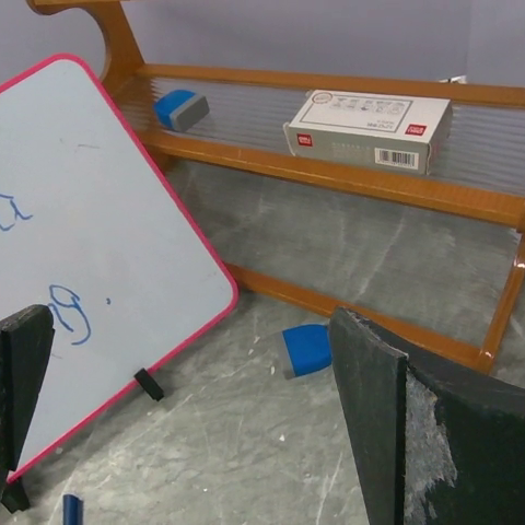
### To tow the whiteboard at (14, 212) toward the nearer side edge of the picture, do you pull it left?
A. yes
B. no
A

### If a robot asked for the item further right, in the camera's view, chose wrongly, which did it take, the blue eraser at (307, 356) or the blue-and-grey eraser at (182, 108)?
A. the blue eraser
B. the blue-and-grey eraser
B

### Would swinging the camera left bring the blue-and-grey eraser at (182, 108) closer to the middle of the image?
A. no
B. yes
B

